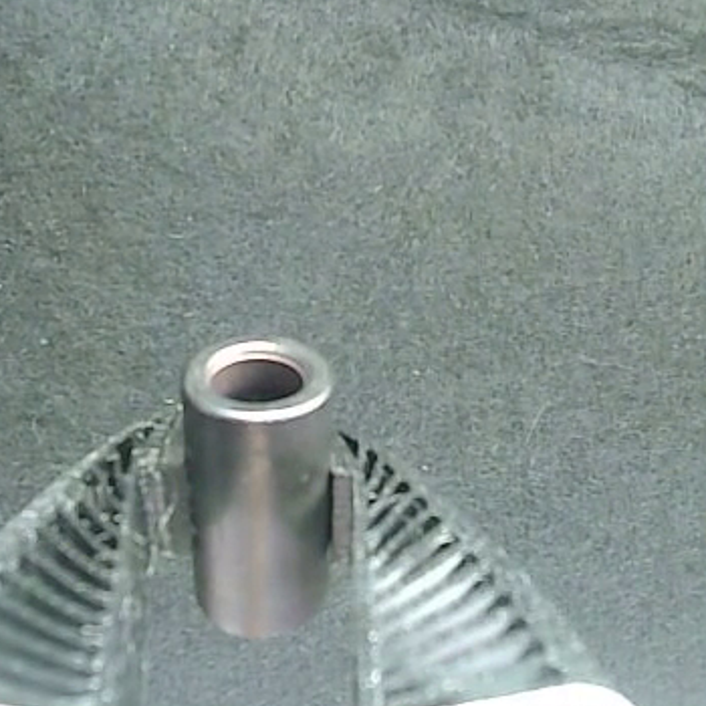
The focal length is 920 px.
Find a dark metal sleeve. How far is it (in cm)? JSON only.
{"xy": [259, 489], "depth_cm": 11.2}
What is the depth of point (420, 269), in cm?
19.7
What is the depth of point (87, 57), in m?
0.18
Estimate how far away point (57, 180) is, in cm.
17.7
